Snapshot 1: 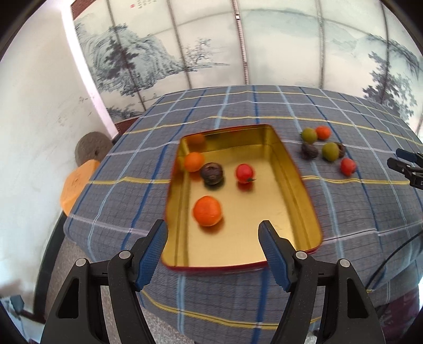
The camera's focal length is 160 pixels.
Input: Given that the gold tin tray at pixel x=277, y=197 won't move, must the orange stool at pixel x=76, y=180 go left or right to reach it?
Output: right
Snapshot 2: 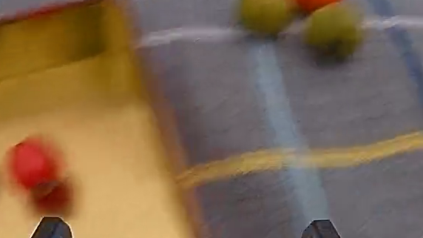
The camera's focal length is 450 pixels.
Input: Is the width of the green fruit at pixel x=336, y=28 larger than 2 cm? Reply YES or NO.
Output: YES
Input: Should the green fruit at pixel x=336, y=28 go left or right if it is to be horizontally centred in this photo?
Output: left
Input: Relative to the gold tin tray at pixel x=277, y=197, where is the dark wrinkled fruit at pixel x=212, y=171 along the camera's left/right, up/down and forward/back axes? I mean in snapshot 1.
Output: left: 9.8 cm, up: 4.1 cm, forward: 2.7 cm
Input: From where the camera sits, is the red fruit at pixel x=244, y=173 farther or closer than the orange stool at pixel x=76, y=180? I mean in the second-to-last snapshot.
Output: closer
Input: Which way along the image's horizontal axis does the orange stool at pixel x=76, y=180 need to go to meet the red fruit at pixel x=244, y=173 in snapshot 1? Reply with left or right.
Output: right
